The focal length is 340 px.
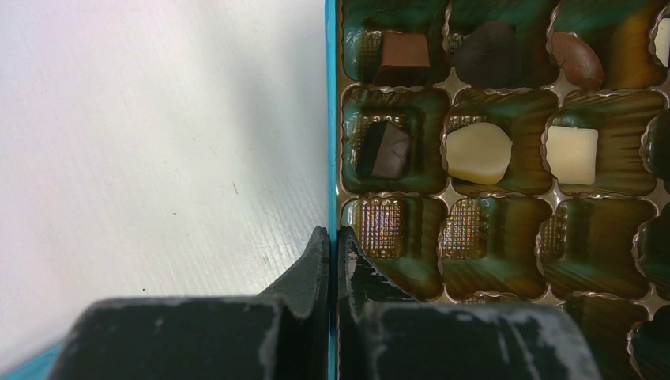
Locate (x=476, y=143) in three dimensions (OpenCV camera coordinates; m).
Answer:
(0.070, -0.024, 0.174)

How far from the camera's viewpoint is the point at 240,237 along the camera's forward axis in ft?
0.648

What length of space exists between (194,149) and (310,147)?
0.067 m

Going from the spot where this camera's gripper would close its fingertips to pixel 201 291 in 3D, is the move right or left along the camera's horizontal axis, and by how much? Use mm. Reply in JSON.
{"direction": "left", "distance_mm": 80}

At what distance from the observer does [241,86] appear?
0.191 meters

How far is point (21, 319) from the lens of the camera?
20.7cm

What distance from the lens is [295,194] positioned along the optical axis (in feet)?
0.637

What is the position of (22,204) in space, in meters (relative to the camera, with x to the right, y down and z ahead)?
(-0.190, 0.008, 0.202)

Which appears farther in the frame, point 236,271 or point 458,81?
point 236,271

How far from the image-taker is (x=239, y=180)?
0.640 ft

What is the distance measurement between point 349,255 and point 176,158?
138mm

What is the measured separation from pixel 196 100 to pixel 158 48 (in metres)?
0.036

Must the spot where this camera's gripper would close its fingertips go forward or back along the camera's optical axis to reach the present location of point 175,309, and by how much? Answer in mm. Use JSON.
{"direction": "back", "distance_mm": 116}

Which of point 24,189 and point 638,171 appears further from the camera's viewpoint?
point 24,189

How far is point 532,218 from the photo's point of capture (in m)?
0.178

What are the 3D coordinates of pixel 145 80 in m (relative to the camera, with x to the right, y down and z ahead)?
(-0.111, -0.063, 0.194)

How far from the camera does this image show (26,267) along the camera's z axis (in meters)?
0.204

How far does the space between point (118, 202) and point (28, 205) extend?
0.055m

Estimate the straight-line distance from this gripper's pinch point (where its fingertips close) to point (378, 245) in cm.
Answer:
3.8

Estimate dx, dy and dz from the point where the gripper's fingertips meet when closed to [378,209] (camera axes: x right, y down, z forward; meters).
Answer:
(0.022, -0.009, 0.031)

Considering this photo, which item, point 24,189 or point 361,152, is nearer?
point 361,152

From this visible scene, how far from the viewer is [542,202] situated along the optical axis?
176mm

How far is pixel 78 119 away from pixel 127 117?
3.0 centimetres

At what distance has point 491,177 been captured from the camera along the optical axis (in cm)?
17.6

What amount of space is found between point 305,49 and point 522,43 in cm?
11.1
